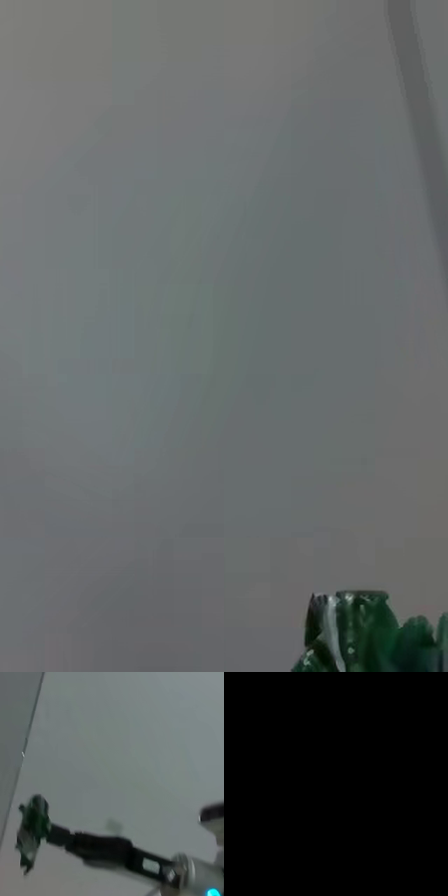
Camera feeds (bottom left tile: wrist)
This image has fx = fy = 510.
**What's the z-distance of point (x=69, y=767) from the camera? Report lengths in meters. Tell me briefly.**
Point (x=69, y=767) is at a depth of 0.911 meters.

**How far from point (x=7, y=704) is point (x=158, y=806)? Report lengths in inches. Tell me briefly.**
As the crow flies, point (x=158, y=806) to point (x=7, y=704) is 11.9 inches.

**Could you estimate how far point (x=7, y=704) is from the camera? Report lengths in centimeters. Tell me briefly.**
Looking through the camera, point (x=7, y=704) is about 83.5 centimeters away.

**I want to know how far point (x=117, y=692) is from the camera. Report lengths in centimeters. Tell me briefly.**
Relative to the camera, point (x=117, y=692) sits at a depth of 91.6 centimeters.

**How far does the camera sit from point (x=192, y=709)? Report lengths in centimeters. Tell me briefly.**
The distance between the lens and point (x=192, y=709) is 88.5 centimeters.

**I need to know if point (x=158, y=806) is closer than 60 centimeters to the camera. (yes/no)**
no

